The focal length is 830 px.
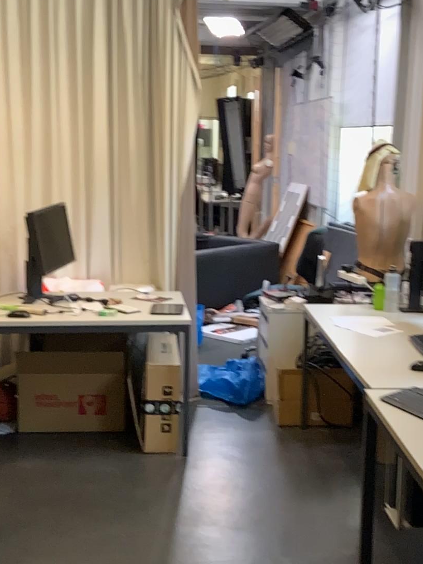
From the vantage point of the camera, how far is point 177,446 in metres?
4.46

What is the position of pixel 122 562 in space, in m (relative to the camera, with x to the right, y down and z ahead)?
(-0.34, 1.09, 3.23)

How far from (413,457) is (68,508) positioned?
6.08ft

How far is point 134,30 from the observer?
4.96m

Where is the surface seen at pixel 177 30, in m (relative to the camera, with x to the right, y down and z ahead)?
(-0.20, -1.48, 4.87)

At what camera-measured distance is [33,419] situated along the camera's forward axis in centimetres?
459

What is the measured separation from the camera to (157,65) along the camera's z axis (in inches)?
194

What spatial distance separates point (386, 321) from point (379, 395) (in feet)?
4.52

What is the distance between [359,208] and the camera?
16.0 feet

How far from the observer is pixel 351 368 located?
3.47 meters

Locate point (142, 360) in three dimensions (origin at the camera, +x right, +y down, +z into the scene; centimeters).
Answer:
(-38, 43, 458)

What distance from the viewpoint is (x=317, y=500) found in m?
3.84

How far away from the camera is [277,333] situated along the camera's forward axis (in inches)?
190

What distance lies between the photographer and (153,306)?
15.9 ft
